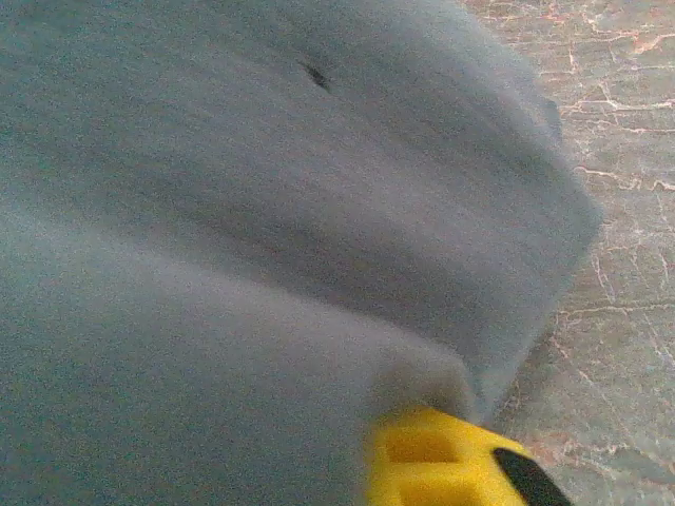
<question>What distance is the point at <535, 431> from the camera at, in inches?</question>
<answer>Approximately 5.7 in.</answer>
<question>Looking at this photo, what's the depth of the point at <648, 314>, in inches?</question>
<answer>Approximately 6.2 in.</answer>
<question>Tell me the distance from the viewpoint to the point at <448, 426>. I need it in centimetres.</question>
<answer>Approximately 7.1 cm.</answer>
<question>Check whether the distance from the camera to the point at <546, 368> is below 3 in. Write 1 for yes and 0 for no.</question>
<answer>0</answer>
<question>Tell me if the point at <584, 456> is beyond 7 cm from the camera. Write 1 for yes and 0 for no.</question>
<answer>1</answer>
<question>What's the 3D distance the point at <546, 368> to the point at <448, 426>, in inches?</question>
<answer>Approximately 4.1 in.</answer>
